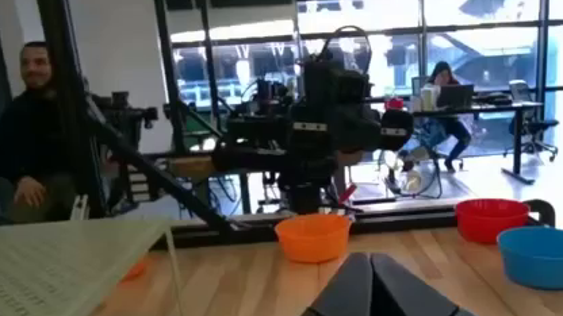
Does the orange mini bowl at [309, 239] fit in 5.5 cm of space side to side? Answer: No
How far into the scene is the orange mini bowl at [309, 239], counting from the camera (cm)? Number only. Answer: 63.8
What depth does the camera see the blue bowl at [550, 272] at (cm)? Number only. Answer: 52.1
